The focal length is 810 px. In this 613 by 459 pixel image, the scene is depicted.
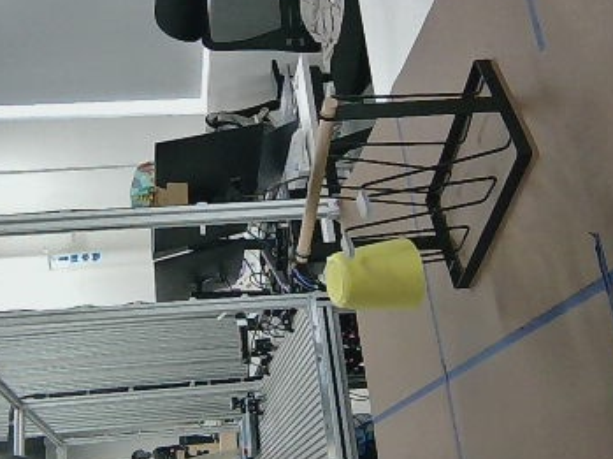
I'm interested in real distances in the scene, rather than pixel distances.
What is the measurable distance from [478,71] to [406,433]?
22.73 inches

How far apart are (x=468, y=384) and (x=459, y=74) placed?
0.346m

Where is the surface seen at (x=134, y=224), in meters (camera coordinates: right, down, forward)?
(-0.305, -0.009, 1.420)

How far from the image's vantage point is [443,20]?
0.929m

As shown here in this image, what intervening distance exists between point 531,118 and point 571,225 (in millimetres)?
112

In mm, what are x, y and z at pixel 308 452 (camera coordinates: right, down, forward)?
(3, 592, 2189)

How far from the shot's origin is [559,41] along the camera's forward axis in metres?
0.679

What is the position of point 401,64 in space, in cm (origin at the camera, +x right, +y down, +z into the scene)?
(16.5, -29.0, 143.0)

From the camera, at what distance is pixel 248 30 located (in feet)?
11.089

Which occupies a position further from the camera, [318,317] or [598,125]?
[318,317]

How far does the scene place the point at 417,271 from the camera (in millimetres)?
855

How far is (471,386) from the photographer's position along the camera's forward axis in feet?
3.042

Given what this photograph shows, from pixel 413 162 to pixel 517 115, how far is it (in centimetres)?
31.1

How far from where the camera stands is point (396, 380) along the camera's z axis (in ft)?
3.995

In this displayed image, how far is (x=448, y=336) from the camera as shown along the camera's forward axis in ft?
3.232

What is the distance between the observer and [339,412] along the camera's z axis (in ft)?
6.253

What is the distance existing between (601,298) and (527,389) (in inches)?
6.71

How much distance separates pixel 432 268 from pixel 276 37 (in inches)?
99.39

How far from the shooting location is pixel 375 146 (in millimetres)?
1238
